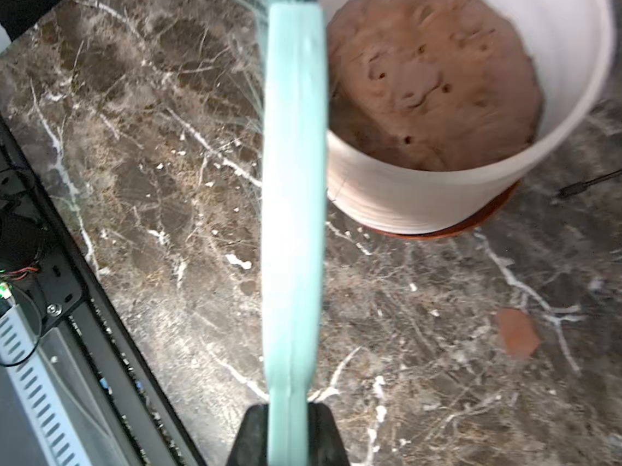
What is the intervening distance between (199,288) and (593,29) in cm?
38.0

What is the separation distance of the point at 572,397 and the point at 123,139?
1.744 ft

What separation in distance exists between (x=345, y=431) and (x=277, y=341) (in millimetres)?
326

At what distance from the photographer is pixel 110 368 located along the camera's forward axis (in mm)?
387

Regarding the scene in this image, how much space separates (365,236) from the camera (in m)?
0.39

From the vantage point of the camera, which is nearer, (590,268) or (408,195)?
(408,195)

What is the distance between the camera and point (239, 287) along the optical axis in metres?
0.39

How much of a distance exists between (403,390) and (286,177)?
339 millimetres

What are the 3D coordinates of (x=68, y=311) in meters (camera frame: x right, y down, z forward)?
(-0.274, 0.083, 0.400)

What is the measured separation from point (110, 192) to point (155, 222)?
7.5 cm

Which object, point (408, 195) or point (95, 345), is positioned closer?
point (408, 195)

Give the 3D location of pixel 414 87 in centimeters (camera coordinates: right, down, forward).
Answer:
(8.2, -10.9, 29.4)

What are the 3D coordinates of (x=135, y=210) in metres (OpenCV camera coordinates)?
(-0.209, -0.025, 0.420)

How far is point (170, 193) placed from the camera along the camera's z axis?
1.379 ft

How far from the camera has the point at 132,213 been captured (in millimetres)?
420

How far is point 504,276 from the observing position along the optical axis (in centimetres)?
37.0

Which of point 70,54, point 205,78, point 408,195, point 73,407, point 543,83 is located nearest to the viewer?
point 408,195

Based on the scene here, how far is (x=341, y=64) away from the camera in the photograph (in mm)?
311

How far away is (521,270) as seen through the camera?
1.214 feet

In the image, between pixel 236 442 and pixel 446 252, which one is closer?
pixel 236 442

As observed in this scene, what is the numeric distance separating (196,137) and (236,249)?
14.2cm

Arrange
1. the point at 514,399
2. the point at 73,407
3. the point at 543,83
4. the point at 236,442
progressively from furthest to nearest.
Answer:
the point at 73,407 > the point at 514,399 > the point at 543,83 > the point at 236,442

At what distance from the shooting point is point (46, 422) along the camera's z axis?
1.247 ft
